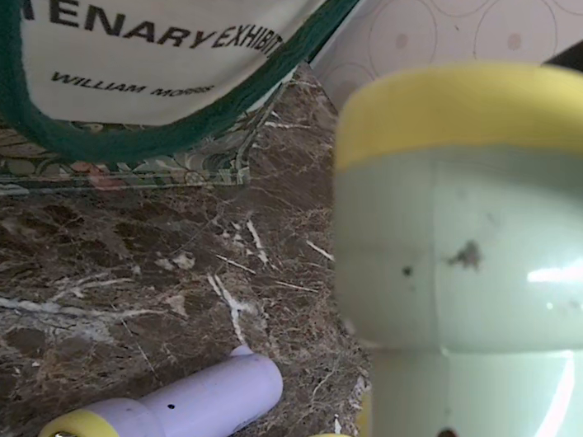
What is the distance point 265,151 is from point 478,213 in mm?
502

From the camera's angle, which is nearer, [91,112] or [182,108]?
[91,112]

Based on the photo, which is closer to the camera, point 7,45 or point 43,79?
point 7,45

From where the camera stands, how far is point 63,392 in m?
0.313

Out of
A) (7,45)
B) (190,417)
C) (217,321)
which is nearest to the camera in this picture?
(7,45)

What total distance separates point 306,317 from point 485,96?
39.0cm

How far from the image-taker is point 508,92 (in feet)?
0.207

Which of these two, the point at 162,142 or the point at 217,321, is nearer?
the point at 162,142

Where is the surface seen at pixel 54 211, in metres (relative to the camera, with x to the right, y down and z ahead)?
(-0.127, -0.001, 0.383)

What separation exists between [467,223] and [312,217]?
471 mm

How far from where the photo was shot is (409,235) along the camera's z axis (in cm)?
6.6

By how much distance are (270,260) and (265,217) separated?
46mm

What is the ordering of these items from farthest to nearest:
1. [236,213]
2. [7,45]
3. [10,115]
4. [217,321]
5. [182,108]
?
[236,213] → [217,321] → [182,108] → [10,115] → [7,45]

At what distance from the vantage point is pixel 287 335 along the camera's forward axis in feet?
1.382

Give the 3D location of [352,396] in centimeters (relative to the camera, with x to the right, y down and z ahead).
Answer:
(4.5, 12.5, 41.5)

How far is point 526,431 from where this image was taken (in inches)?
2.39

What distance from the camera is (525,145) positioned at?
0.061 m

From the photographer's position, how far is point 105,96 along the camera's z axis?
0.942 ft

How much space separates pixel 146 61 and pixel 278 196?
260mm

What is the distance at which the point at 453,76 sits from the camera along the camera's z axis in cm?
6.7

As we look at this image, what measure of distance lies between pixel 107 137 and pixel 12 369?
114 mm

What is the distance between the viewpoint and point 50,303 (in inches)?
13.43

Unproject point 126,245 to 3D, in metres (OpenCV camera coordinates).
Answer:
(-0.094, 0.018, 0.395)
